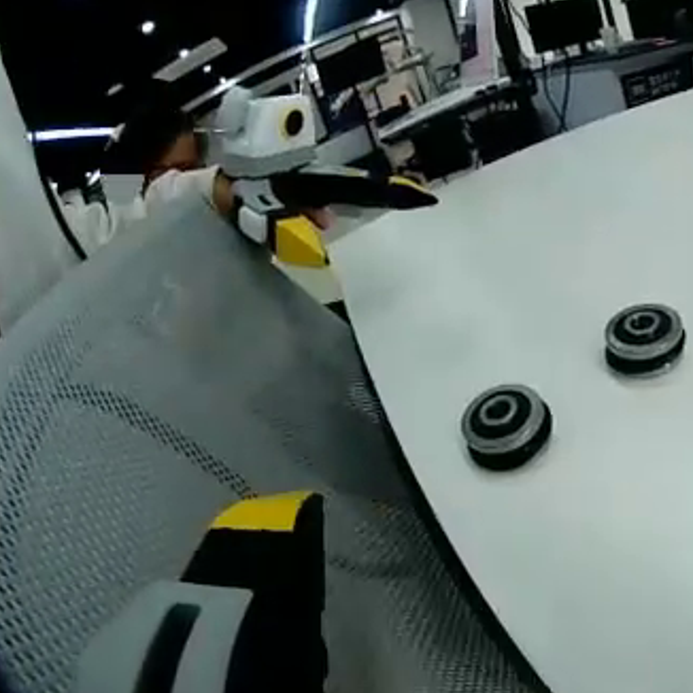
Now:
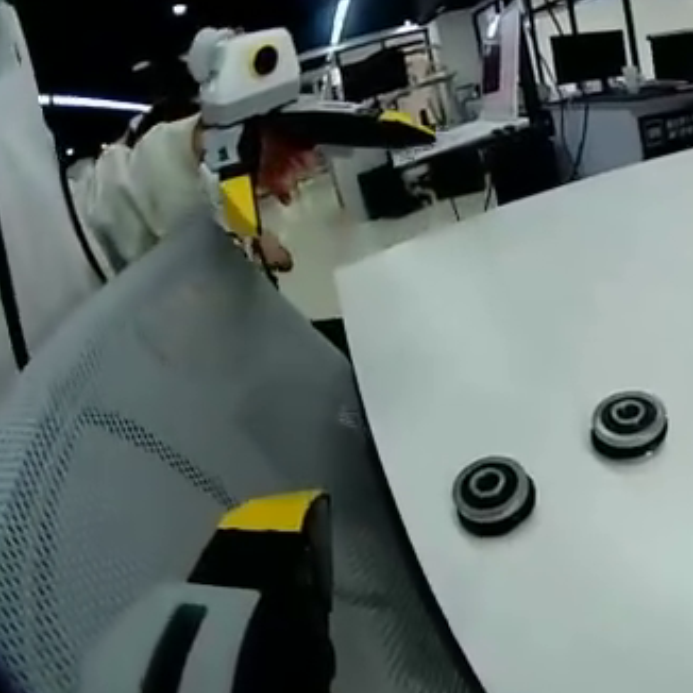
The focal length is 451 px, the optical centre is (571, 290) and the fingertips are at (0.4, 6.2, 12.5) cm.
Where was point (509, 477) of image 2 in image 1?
[521, 403]
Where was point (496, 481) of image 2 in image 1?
[507, 409]
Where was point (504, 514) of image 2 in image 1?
[518, 442]
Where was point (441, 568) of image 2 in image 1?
[454, 512]
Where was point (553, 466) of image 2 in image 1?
[567, 387]
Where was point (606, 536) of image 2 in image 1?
[631, 455]
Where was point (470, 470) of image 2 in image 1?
[480, 400]
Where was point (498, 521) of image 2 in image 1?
[512, 451]
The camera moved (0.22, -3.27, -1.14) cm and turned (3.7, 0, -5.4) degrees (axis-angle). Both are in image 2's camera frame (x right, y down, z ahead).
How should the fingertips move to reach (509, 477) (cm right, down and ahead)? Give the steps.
In image 1: (521, 403)
Lens distortion: too large to triangulate
Depth by eye ≈ 22.0 cm
Right of the camera ≈ -3.2 cm
Down from the camera ≈ 9.7 cm
Offset = (right, down, depth) − fingertips = (-3.2, 9.7, 22.0) − (0.4, 6.2, 12.5) = (-3.6, 3.5, 9.5) cm
Between the fingers? no
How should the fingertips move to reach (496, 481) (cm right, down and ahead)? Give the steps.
In image 1: (507, 409)
Lens distortion: too large to triangulate
Depth by eye ≈ 21.9 cm
Right of the camera ≈ -3.9 cm
Down from the camera ≈ 10.0 cm
Offset = (right, down, depth) − fingertips = (-3.9, 10.0, 21.9) − (0.4, 6.2, 12.5) = (-4.3, 3.8, 9.4) cm
Between the fingers? no
